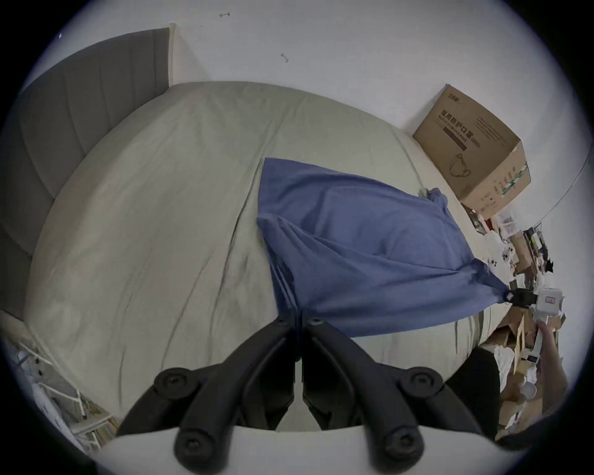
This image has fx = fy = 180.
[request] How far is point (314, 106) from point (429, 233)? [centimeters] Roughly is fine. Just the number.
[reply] 63
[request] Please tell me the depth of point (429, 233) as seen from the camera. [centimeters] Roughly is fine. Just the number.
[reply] 35
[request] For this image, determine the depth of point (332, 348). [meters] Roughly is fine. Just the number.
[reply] 0.07
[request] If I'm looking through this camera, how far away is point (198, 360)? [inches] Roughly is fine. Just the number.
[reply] 5
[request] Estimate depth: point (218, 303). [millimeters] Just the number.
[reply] 178
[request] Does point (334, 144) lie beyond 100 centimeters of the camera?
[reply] no
